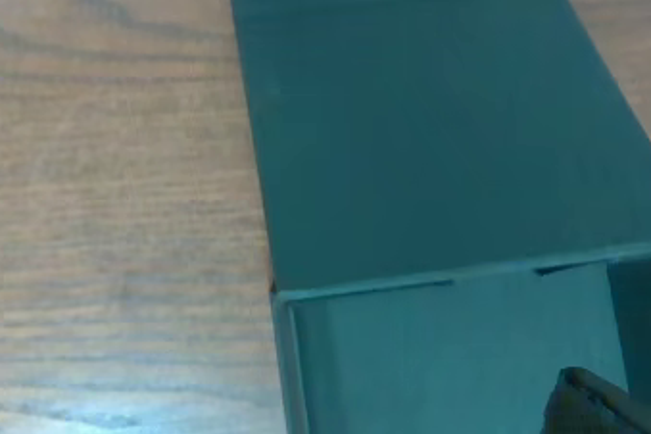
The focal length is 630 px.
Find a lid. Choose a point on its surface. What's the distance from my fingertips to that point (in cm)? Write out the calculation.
Where the fingertips would meet: at (248, 398), depth: about 9.5 cm
Lid: at (461, 158), depth: about 30.8 cm
Forward = object depth - fingertip depth = 30.8 - 9.5 = 21.3 cm
Right of the fingertips: about 10.3 cm
Down from the fingertips: about -4.3 cm
Straight-line distance = sqrt(forward^2 + right^2 + down^2) = sqrt(21.3^2 + 10.3^2 + (-4.3)^2) = 24.0 cm
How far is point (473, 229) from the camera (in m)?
0.28
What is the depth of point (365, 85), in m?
0.34
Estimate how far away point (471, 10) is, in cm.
36.8
